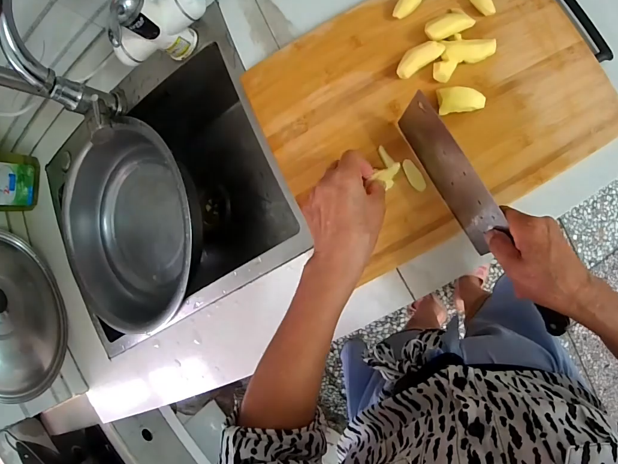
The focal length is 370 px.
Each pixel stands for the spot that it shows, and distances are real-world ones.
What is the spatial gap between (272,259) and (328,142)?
16.3 cm

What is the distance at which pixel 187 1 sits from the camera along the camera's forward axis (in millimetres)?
401

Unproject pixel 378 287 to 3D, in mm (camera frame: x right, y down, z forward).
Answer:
(79, 65, 424)

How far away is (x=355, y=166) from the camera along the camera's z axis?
338 millimetres

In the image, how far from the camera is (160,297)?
0.642 metres

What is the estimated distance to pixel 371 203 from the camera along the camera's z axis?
337 mm

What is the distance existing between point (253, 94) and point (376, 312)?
307 mm

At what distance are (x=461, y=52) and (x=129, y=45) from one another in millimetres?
443

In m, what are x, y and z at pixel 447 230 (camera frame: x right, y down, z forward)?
(0.147, -0.001, 0.376)

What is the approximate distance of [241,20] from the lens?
18.42 inches

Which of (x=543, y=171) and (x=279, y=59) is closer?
(x=543, y=171)

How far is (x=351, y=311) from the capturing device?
43.6cm

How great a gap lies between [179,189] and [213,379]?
0.280 m

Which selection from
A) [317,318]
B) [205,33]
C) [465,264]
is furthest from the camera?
[205,33]

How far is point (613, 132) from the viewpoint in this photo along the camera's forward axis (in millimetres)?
306

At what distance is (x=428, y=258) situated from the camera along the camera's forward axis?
407mm

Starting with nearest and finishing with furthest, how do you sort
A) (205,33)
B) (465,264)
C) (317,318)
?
(317,318) → (465,264) → (205,33)

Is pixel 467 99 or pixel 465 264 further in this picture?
pixel 465 264

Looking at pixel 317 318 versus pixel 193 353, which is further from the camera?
pixel 193 353

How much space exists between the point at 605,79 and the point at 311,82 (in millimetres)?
358

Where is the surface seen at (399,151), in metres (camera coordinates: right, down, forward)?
(0.097, -0.086, 0.384)

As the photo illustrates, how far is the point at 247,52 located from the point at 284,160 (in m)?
0.177

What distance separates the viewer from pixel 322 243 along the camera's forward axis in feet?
1.087
